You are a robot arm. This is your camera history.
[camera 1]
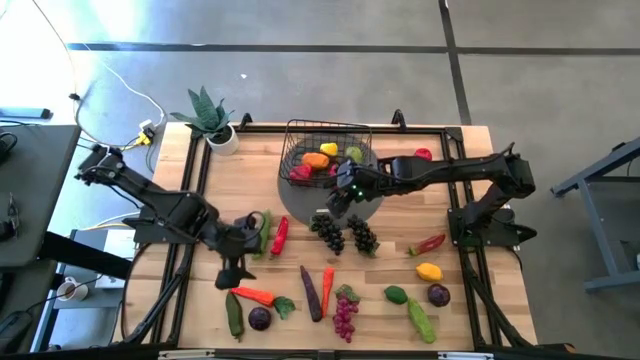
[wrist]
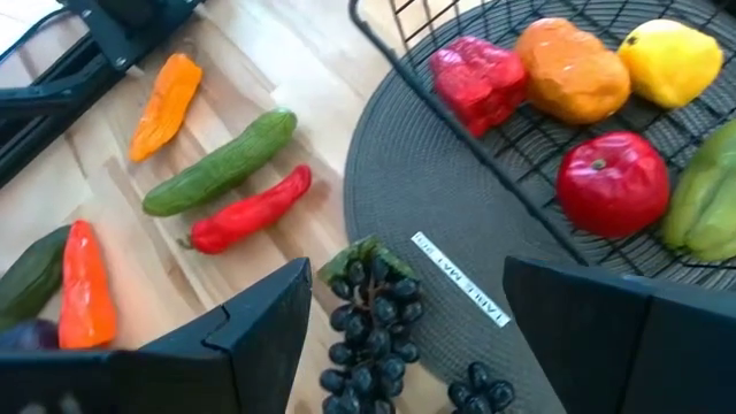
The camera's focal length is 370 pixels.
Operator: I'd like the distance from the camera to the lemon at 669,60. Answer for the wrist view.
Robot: The lemon at 669,60 lies at roughly 25.3 cm from the camera.
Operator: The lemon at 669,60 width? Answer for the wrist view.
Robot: The breadth of the lemon at 669,60 is about 6.6 cm.
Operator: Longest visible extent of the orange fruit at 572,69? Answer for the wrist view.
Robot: The real-world length of the orange fruit at 572,69 comes to approximately 9.1 cm.
